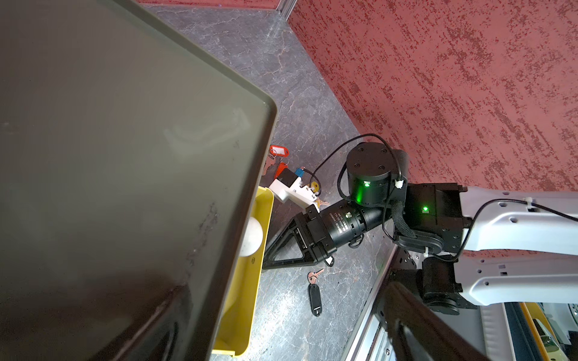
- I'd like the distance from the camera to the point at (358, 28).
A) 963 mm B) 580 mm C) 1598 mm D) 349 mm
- B
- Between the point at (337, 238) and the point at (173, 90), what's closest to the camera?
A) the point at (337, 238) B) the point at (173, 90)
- B
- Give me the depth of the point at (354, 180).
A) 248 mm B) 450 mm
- A
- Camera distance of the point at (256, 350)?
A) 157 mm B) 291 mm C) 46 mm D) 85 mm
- B
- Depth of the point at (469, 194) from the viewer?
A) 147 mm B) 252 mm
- B
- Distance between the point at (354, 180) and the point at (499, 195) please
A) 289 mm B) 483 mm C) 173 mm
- C
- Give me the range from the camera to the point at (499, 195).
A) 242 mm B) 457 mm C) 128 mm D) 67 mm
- A
